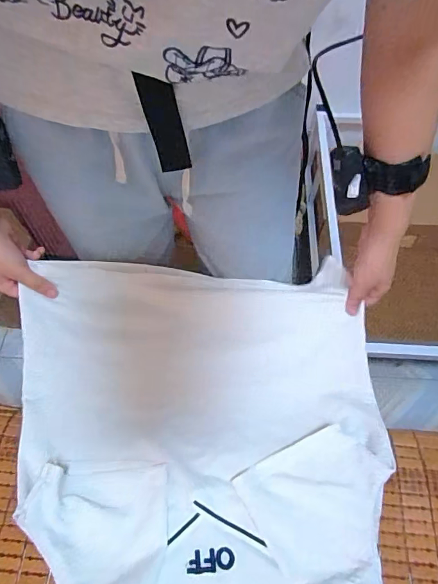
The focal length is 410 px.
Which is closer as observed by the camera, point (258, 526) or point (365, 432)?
point (258, 526)

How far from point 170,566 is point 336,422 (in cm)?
24.9

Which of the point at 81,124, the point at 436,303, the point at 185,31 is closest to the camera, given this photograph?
the point at 185,31

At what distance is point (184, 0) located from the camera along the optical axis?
0.843 feet

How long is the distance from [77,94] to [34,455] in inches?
15.38

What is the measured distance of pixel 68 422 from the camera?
481 mm

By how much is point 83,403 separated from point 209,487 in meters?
0.185

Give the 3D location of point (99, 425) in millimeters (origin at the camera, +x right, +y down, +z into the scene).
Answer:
(-150, 166, 485)

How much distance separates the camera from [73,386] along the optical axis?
50.2 cm

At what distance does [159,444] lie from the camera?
1.569ft

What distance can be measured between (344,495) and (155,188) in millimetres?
414

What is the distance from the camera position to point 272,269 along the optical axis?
2.007 ft

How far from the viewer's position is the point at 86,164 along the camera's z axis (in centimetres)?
45.0

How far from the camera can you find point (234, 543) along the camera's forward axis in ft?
1.395

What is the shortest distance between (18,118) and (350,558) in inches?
22.62

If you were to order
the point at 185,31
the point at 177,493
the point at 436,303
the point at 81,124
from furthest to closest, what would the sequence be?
the point at 436,303 → the point at 177,493 → the point at 81,124 → the point at 185,31

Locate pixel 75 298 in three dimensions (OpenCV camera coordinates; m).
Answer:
(-0.193, 0.012, 0.536)

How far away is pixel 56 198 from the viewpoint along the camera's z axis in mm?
504

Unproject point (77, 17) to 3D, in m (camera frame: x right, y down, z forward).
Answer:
(-0.102, -0.193, 0.300)

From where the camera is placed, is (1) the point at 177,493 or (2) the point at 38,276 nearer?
(1) the point at 177,493

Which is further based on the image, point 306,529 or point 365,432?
point 365,432

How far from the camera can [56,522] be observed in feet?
1.363

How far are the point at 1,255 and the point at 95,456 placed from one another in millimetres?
268
